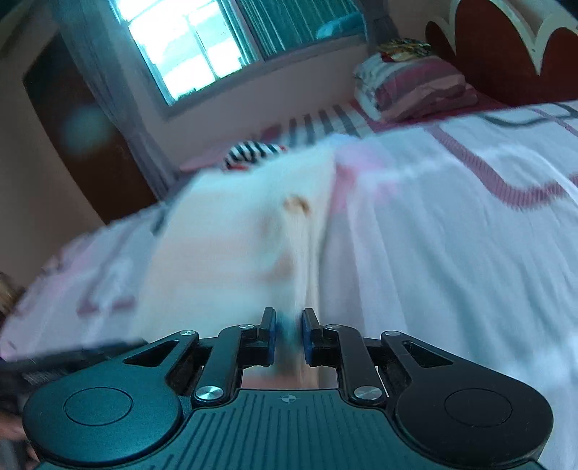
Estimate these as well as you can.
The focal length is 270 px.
### Taking 80 cm as the threshold, is the spot at column 152, row 238 beyond it from the camera?
no

### Work out which of the spot at column 358, row 131 and the spot at column 267, row 124 is closer to the camera.
the spot at column 358, row 131

### Give the depth of the spot at column 375, row 117 relative to the camera.
115.9 cm

### what is distance of the spot at column 267, row 291 to the camera
16.4 cm

